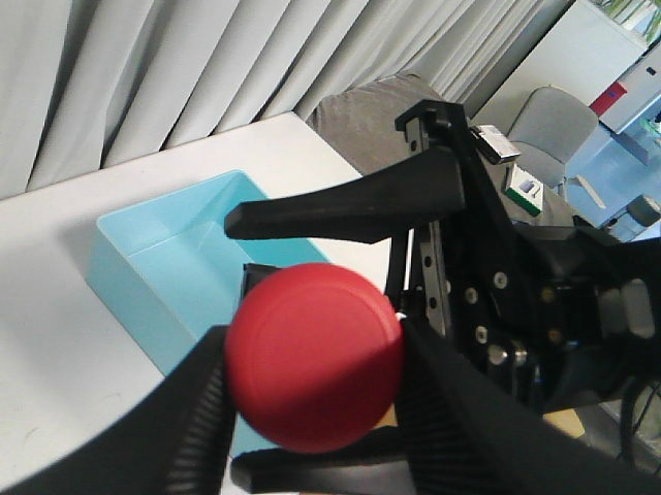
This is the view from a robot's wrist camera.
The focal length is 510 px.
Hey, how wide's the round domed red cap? 3.6 cm
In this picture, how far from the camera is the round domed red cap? 10.0 cm
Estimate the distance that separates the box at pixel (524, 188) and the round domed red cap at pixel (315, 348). 145.9 cm
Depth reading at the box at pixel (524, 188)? 144.5 cm
